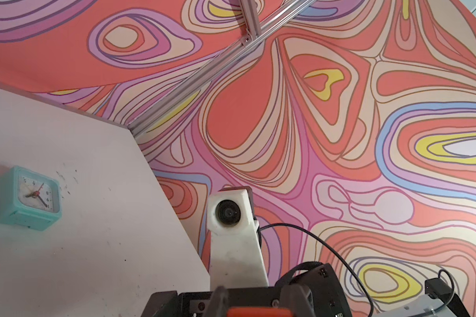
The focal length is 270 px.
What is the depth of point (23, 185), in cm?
32.6
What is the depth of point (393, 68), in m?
0.715
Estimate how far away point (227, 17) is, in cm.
67.9
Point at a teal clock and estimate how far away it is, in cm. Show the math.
Location: (27, 203)
Endpoints: (23, 225), (33, 172)
Size in the image = √((33 − 23)² + (225 − 172)²) = 54 px
Physical size ≈ 6.4 cm
Distance from the camera = focal length × physical size / size in the image = 270 × 6.4 / 54 = 32.0 cm
